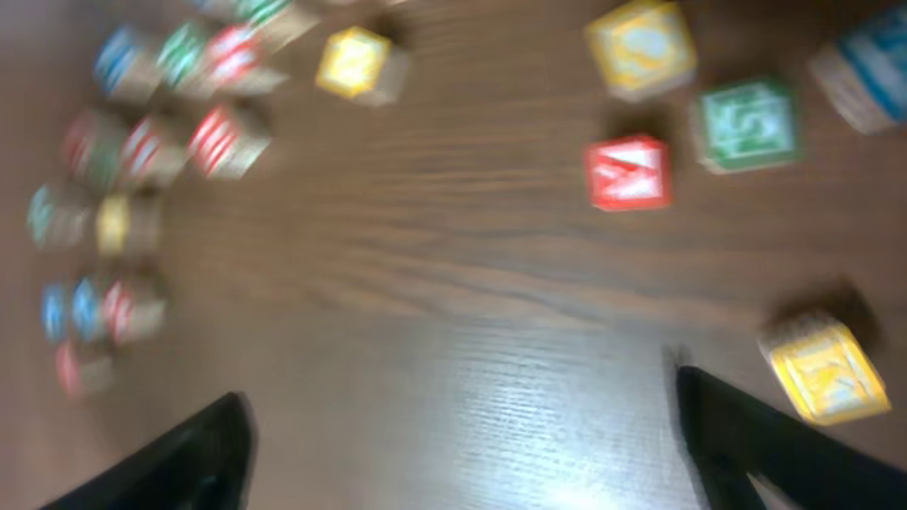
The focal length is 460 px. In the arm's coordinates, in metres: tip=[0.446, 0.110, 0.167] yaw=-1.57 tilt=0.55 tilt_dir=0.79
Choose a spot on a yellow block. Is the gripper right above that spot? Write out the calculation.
Yellow block: at (357, 50)
Where the gripper would land: (575, 301)
Offset right in the image ≈ -0.116 m
Offset up in the image ≈ 0.140 m
Image right, in the arm's axes = (cos(yaw), sin(yaw)) = (cos(-1.57), sin(-1.57)) = (0.001, -1.000)
Image up, in the arm's axes = (-sin(yaw), cos(yaw)) = (1.000, 0.001)
Move = offset right × image right + offset up × image up = -0.116 × (0.001, -1.000) + 0.140 × (1.000, 0.001) = (0.140, 0.116) m
Goal = tip + move = (0.446, 0.110) + (0.140, 0.116) = (0.586, 0.226) m
Length of the move = √(0.140² + 0.116²) = 0.182 m
Lined up (within 0.02 m)? 0.182 ≥ 0.02, so no
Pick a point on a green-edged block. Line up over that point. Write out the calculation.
Green-edged block: at (747, 112)
Where the gripper would land: (575, 301)
Offset right in the image ≈ 0.074 m
Offset up in the image ≈ 0.089 m
Image right, in the arm's axes = (cos(yaw), sin(yaw)) = (cos(-1.57), sin(-1.57)) = (0.001, -1.000)
Image up, in the arm's axes = (-sin(yaw), cos(yaw)) = (1.000, 0.001)
Move = offset right × image right + offset up × image up = 0.074 × (0.001, -1.000) + 0.089 × (1.000, 0.001) = (0.089, -0.074) m
Goal = tip + move = (0.446, 0.110) + (0.089, -0.074) = (0.535, 0.036) m
Length of the move = √(0.089² + (-0.074)²) = 0.116 m
Lined up to begin with (within 0.02 m)? 0.116 ≥ 0.02, so no
